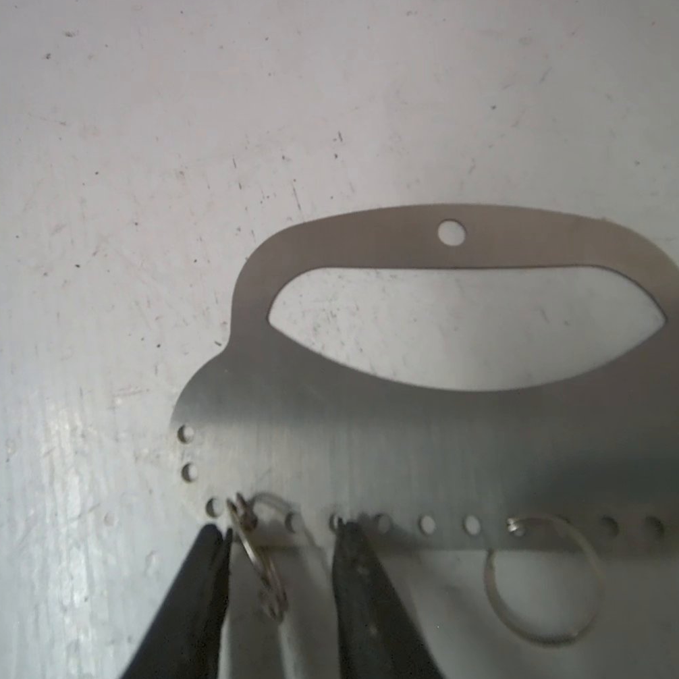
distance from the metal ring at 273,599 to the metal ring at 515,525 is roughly 6 cm
